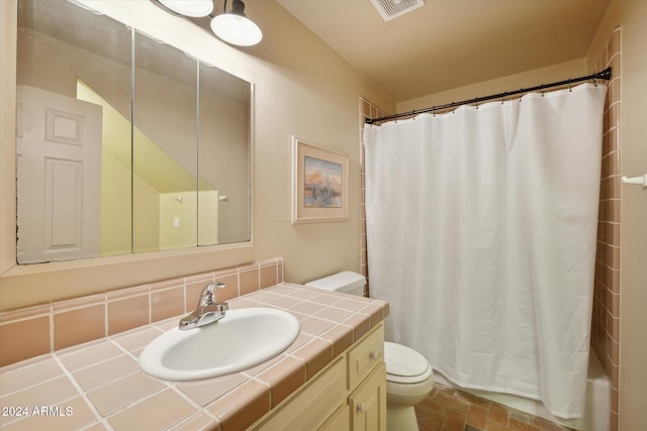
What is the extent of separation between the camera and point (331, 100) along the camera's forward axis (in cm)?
177

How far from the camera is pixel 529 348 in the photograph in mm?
1533

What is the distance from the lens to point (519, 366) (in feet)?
5.13

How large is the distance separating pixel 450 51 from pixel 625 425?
224cm

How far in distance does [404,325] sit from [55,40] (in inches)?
86.5

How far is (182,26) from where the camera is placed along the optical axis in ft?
3.30

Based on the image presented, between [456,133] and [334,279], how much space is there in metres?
1.23

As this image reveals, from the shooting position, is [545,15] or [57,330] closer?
[57,330]

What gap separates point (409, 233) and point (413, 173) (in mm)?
433

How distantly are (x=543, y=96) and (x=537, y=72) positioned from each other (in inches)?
34.7

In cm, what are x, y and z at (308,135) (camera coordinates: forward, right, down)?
(158, -9, -48)

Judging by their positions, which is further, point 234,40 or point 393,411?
point 393,411

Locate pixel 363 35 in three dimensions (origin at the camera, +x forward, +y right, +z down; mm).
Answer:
(1657, 251, -1129)

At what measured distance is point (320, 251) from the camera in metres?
1.67

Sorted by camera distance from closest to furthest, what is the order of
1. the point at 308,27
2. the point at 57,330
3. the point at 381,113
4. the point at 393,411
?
the point at 57,330
the point at 393,411
the point at 308,27
the point at 381,113

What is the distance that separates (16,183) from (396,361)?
163 cm

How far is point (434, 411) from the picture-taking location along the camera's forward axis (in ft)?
5.20

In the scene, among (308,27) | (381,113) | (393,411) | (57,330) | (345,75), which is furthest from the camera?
(381,113)

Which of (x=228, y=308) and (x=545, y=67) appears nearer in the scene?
(x=228, y=308)

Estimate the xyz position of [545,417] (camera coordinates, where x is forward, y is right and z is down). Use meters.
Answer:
(1.50, 1.26, 1.15)

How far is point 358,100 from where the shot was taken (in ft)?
6.82

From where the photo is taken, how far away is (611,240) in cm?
134

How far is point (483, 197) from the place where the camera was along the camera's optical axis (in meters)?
1.63
